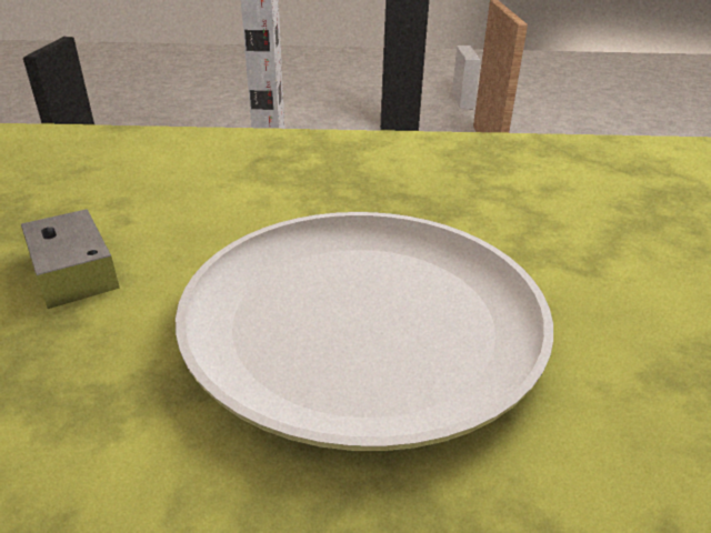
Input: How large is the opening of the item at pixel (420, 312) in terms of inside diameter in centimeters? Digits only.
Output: 19
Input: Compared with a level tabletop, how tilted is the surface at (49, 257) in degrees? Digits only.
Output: 0
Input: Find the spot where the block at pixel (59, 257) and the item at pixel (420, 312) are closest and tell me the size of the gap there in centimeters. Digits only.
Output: 5
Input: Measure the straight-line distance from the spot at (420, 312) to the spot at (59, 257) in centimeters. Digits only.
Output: 21
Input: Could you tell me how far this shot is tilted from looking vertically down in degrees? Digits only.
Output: 57
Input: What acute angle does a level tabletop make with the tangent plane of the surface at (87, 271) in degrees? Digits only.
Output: 90
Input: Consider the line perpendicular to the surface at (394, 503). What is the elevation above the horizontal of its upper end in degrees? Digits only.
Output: 90
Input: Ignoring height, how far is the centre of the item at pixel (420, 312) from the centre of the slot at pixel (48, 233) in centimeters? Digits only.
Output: 20
